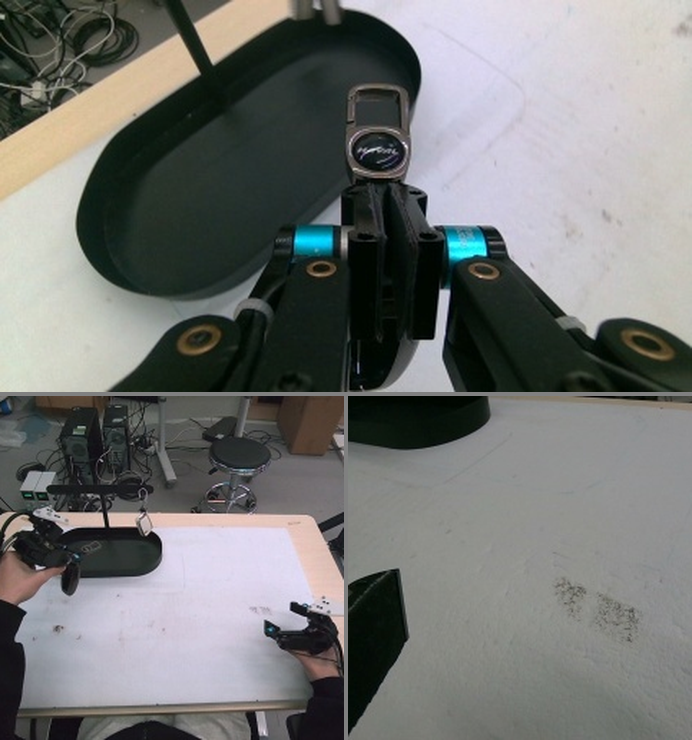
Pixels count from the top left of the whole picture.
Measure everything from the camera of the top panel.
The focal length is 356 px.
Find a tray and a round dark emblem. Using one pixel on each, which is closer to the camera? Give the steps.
Tray: pixel (205, 188), depth ≈ 28.9 cm
Round dark emblem: pixel (376, 151), depth ≈ 13.1 cm
Depths: 13.1 < 28.9
Closer: round dark emblem
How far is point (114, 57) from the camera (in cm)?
122.5
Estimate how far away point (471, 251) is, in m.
0.083
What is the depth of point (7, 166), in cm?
33.0
